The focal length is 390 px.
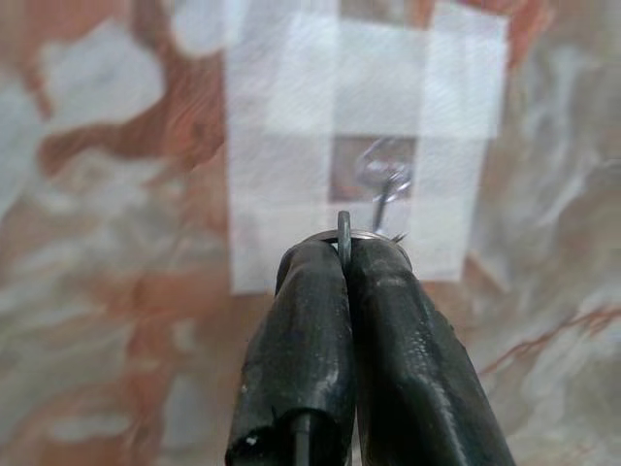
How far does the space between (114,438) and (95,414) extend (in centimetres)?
1.3

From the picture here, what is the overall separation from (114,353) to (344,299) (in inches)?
3.56

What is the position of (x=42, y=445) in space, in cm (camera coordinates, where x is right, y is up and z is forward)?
(-8.5, -6.9, 12.4)

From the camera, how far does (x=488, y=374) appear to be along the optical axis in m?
0.190

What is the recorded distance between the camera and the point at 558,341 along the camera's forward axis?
0.201 m

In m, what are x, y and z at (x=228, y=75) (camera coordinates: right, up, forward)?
(-0.023, 0.043, 0.108)

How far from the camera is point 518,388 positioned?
20.2cm

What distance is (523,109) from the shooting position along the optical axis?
14.4 centimetres

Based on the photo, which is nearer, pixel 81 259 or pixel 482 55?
pixel 81 259

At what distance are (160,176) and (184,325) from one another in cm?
5.0

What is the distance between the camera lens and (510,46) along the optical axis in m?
0.134

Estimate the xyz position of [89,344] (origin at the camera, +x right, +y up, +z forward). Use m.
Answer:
(-0.067, -0.035, 0.118)

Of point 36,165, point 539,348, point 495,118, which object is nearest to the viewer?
point 36,165

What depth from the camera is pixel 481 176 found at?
0.482 ft

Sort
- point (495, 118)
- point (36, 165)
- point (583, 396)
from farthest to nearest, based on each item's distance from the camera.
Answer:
point (583, 396), point (495, 118), point (36, 165)

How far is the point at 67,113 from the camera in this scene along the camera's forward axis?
0.097 meters

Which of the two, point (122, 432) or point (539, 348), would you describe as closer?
point (122, 432)

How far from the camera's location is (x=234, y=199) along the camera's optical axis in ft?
0.390

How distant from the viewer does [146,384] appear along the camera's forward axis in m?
0.129

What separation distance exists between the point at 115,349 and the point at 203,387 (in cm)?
3.3

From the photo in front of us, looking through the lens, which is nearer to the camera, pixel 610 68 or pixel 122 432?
pixel 122 432

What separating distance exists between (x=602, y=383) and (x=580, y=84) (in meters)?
0.185
